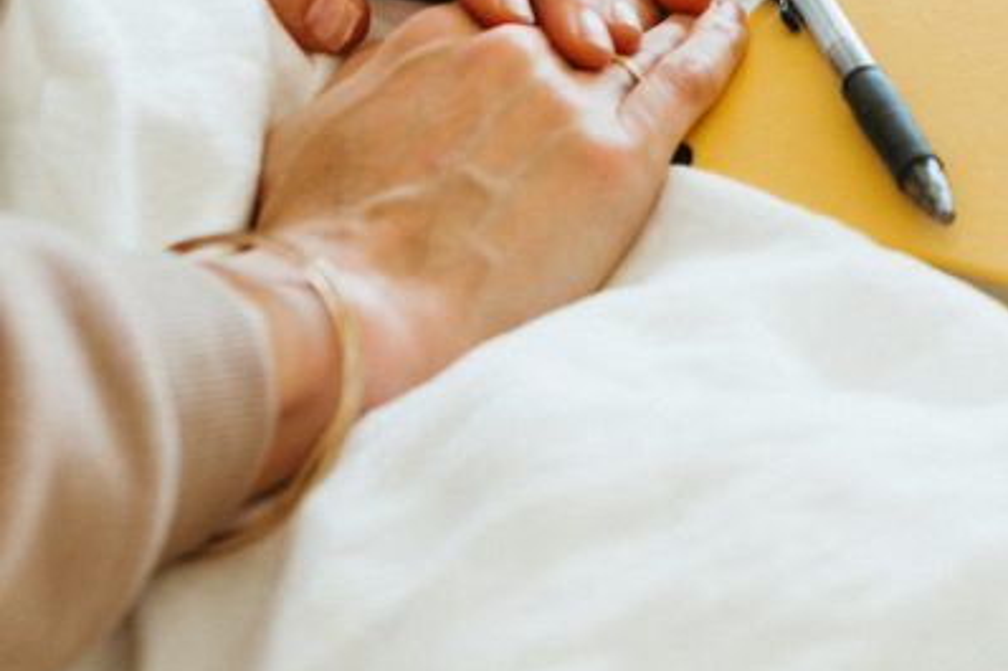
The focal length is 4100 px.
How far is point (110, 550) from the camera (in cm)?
93.3
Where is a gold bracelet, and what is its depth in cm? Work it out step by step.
Pixel: (345, 386)
Endpoints: (274, 530), (300, 246)
Apparent size = sqrt((300 - 274)^2 + (530 - 246)^2) = 285 px
Physical size: about 6.9 cm
Depth = focal length * physical size / apparent size = 4100 * 6.9 / 285 = 99.3 cm
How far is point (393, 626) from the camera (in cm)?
93.4
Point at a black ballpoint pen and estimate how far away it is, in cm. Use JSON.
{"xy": [842, 54], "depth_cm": 110.3}
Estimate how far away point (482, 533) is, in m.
0.945
